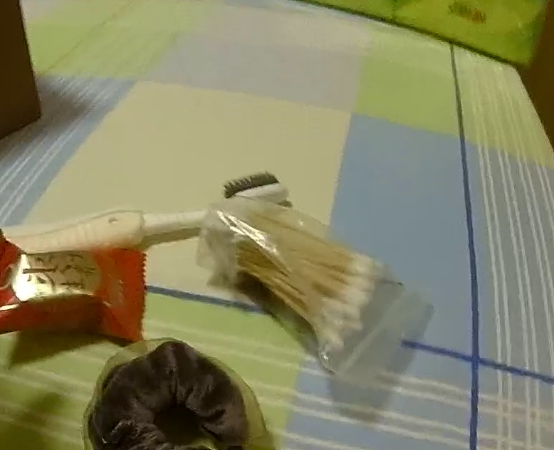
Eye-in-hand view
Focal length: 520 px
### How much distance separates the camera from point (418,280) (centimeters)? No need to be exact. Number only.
24

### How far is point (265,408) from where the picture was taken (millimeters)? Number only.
190

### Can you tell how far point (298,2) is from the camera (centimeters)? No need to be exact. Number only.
48

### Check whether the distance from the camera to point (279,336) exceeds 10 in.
Nope.

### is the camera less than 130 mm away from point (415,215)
Nope.

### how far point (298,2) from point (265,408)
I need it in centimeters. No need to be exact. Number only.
41

